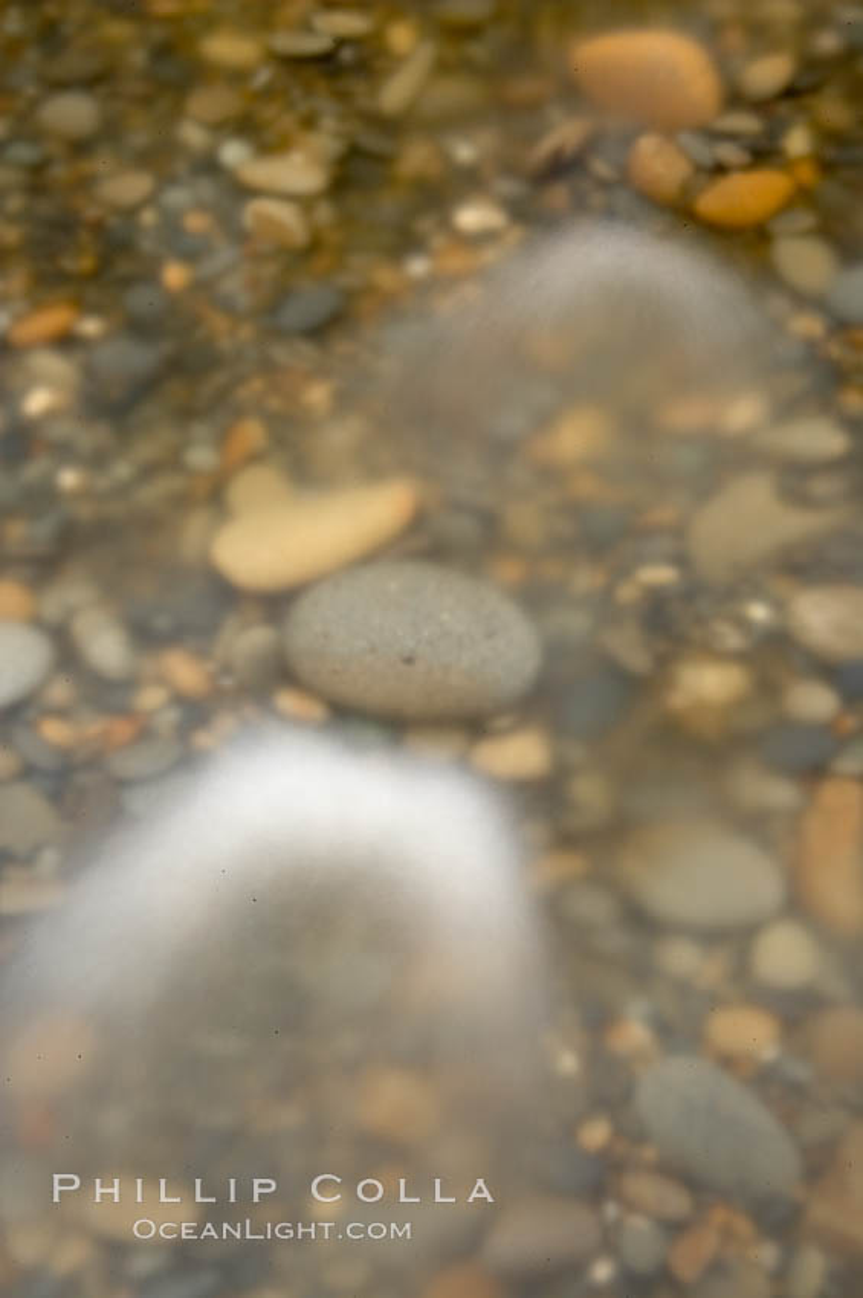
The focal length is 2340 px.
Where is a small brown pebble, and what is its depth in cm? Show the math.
Position in the image: (649, 77)
Edges: (570, 55), (721, 96)
Apparent size = √((721 − 570)² + (96 − 55)²) = 156 px
True size ≈ 6.4 cm
Depth = focal length × true size / apparent size = 2340 × 6.4 / 156 = 96.0 cm
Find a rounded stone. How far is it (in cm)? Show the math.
Position in the image: (413, 642)
Edges: (284, 629), (538, 657)
Apparent size = √((538 − 284)² + (657 − 629)²) = 256 px
True size ≈ 8.4 cm
Depth = focal length × true size / apparent size = 2340 × 8.4 / 256 = 76.8 cm
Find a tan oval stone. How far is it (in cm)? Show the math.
Position in the image: (310, 535)
Edges: (216, 567), (417, 500)
Apparent size = √((417 − 216)² + (567 − 500)²) = 212 px
True size ≈ 7.4 cm
Depth = focal length × true size / apparent size = 2340 × 7.4 / 212 = 81.7 cm
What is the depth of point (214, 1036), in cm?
71.4
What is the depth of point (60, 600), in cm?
81.2
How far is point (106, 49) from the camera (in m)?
1.00
